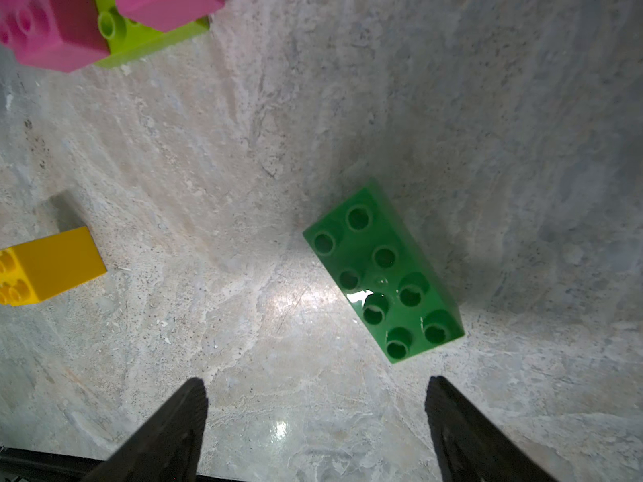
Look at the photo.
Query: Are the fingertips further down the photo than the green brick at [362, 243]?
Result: yes
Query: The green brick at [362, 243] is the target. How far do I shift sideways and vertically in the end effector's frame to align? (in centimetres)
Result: 1.8 centimetres to the right and 4.0 centimetres up
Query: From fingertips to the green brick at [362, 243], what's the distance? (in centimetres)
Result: 5.2 centimetres
